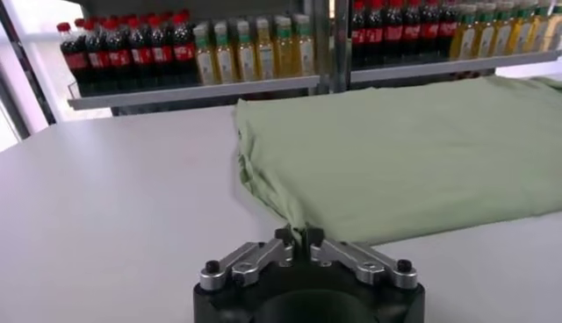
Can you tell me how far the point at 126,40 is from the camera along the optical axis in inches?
29.21

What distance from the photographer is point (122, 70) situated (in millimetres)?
754

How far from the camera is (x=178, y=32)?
2.374ft

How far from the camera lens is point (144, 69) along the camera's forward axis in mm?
761

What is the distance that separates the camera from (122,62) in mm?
746

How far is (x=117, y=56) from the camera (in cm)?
73.7
